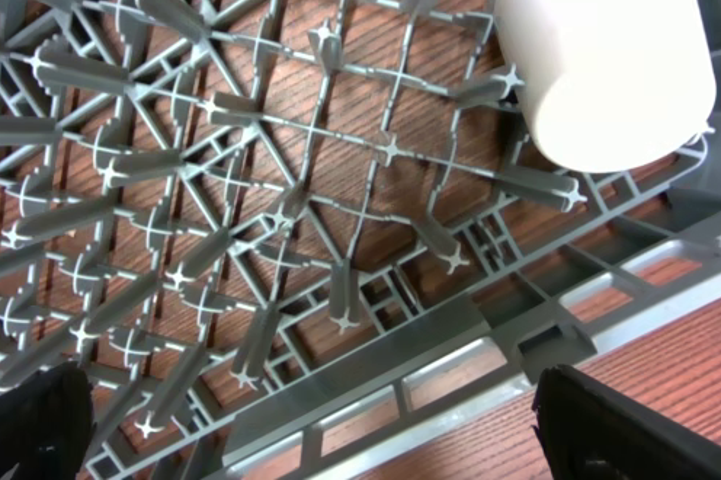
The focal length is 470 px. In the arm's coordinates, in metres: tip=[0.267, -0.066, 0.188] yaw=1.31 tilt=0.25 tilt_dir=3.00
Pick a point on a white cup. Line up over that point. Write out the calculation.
White cup: pixel (603, 45)
Spot straight below the gripper: (325, 216)
Offset right in the picture ≈ 0.096 m
Offset up in the picture ≈ 0.081 m
Picture right, in the arm's axes = (cos(yaw), sin(yaw)) = (cos(1.31), sin(1.31)) = (0.258, 0.966)
Picture up, in the arm's axes = (-sin(yaw), cos(yaw)) = (-0.966, 0.258)
Move = offset right × picture right + offset up × picture up = 0.096 × (0.258, 0.966) + 0.081 × (-0.966, 0.258) = (-0.053, 0.114) m
Goal = tip + move = (0.267, -0.066) + (-0.053, 0.114) = (0.214, 0.048) m
Distance to move = √((-0.053)² + 0.114²) = 0.126 m
Lined up before moving (within 0.02 m)? 0.126 ≥ 0.02, so no
